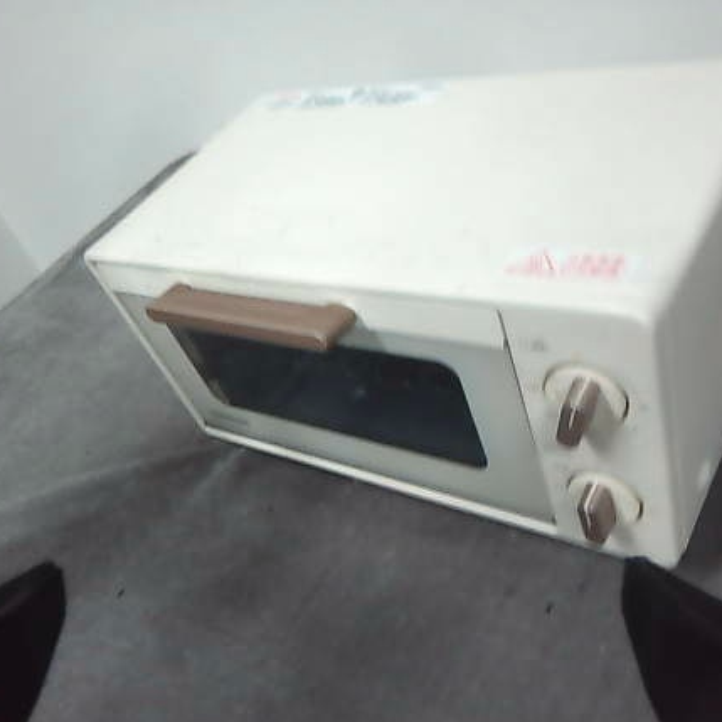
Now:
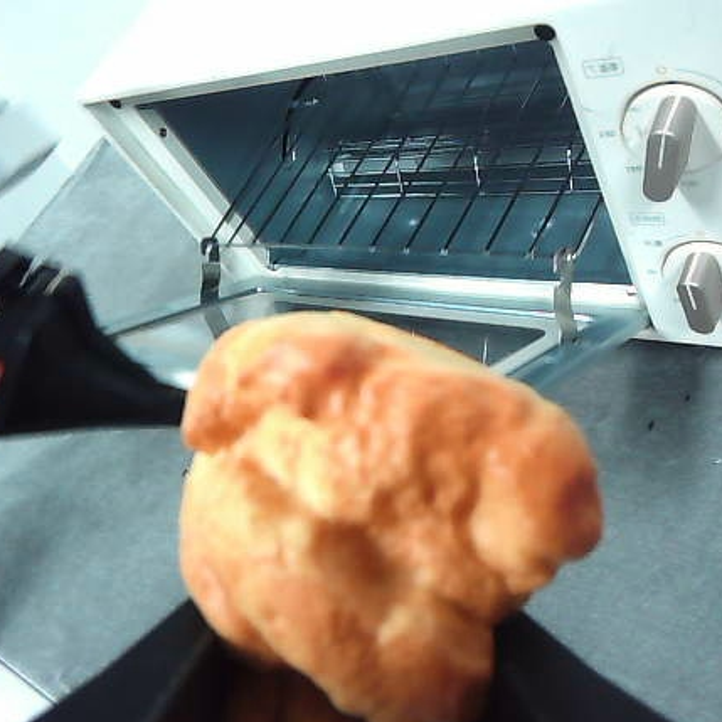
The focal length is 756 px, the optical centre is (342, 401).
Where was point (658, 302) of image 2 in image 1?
[561, 510]
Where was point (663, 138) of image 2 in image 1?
[574, 410]
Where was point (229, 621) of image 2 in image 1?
moved
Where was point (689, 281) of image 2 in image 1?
[587, 505]
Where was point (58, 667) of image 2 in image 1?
out of view
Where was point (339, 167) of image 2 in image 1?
hidden
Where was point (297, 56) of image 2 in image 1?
[294, 277]
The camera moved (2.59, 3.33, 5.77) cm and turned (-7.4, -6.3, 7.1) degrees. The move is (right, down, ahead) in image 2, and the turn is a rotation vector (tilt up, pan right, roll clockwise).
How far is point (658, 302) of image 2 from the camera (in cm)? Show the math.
In image 1: (561, 510)
Lens distortion: small
Corrected for the turn = (561, 510) rotated by (7.4, 6.3, -7.1) degrees = (658, 380)
Shift in y = 380 − 302 = 78 px
Pixels from centre = 380 − 401 = -21 px
Depth = (focal length × move down − pixels from centre × move ahead) / shift = (756 × 3.33 − (-21) × 5.77) / 78 = (2517.48 − (-121.17)) / 78 = 2638.65 / 78 = 33.8 cm
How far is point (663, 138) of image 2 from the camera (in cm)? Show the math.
In image 1: (574, 410)
Lens distortion: small
Corrected for the turn = (574, 410) rotated by (7.4, 6.3, -7.1) degrees = (664, 275)
Shift in y = 275 − 138 = 137 px
Pixels from centre = 275 − 401 = -126 px
Depth = (focal length × move down − pixels from centre × move ahead) / shift = (756 × 3.33 − (-126) × 5.77) / 137 = (2517.48 − (-727.02)) / 137 = 3244.5 / 137 = 23.7 cm
